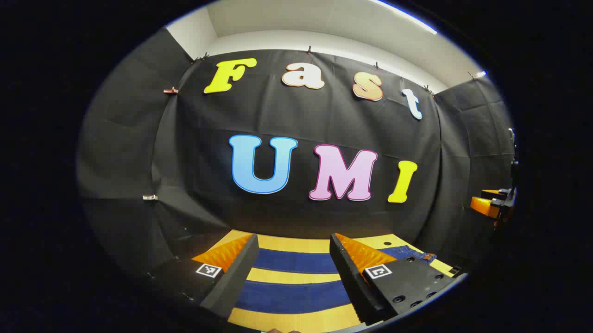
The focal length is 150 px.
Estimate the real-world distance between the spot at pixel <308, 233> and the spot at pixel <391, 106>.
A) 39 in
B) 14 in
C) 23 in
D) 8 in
A
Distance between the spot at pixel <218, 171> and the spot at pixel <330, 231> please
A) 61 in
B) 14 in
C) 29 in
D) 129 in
C
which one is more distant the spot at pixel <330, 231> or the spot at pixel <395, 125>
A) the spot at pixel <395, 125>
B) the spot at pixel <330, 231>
B
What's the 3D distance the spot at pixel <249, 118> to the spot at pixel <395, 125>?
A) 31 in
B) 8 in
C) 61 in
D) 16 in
A
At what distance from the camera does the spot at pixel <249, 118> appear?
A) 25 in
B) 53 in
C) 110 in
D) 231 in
A
